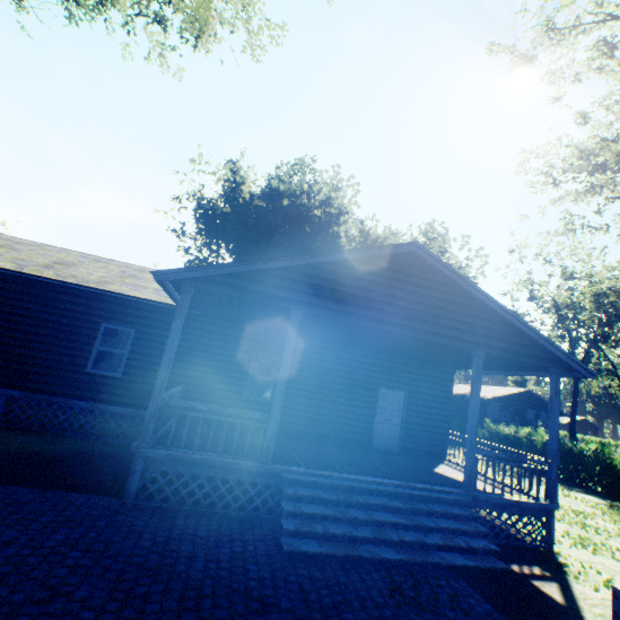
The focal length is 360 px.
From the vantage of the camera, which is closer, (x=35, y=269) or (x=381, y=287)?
(x=381, y=287)

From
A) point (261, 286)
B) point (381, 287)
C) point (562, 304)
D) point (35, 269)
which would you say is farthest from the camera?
point (562, 304)

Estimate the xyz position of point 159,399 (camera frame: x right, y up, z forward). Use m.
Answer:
(-3.07, -1.81, 7.71)

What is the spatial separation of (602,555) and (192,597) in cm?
1030

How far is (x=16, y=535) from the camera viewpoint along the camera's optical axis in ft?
18.7

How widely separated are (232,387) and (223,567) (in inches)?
287

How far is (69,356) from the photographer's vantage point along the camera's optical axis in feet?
39.2

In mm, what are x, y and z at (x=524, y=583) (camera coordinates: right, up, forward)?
(4095, -5173, 6970)

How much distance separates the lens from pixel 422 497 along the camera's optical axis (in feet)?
28.4

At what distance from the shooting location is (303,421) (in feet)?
43.2

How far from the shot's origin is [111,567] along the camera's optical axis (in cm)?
530

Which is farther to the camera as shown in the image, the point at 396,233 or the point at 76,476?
the point at 396,233

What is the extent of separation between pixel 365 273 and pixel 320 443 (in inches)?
256

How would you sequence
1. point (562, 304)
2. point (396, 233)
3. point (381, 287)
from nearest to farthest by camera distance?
point (381, 287) → point (562, 304) → point (396, 233)

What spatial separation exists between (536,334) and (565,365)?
1.52 meters

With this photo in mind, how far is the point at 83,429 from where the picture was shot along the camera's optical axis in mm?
11822

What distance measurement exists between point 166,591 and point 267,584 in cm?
139

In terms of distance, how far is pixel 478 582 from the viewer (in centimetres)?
670

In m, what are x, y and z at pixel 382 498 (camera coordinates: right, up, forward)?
(1.60, -4.08, 8.04)

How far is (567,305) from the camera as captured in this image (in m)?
45.0

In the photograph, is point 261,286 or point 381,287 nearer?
point 261,286

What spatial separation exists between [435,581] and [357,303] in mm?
5564

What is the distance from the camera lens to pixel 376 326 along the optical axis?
29.3ft
